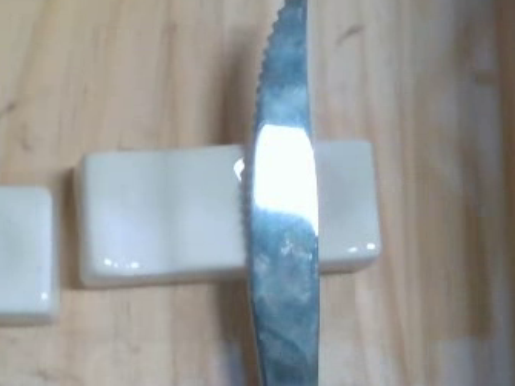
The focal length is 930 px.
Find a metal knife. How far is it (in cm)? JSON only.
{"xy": [279, 169], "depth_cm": 22.9}
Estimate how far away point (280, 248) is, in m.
0.23
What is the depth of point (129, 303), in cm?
23.8
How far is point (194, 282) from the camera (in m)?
0.24
